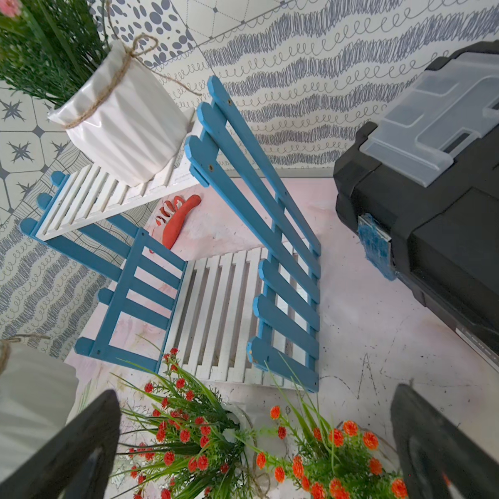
Q1. Are my fingertips within 30 centimetres of the jute twine seen at x=4, y=354?
A1. Yep

